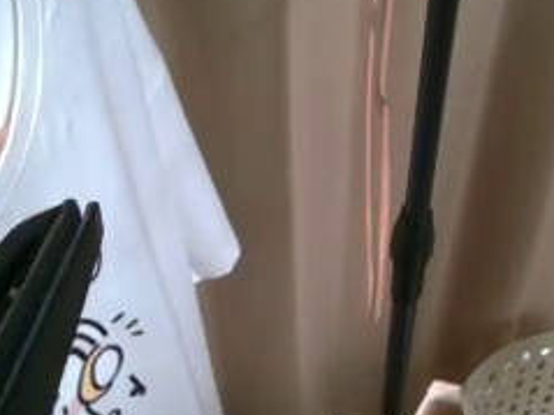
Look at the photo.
### Kindly provide the distance between pixel <45, 149> and pixel <541, 119>. Measure in centimeters. Number only.
70.5

### Kindly provide the distance between pixel <61, 79> and pixel <341, 228>. Measure in centimeters. Number only.
58.0

### Kindly provide the distance between pixel <464, 82> and pixel <376, 311>. Measure in centimeters. Number only.
41.5

### What's the camera-distance offset of pixel <376, 311> beyond pixel <464, 82>, in centimeters? Number only.
27.0

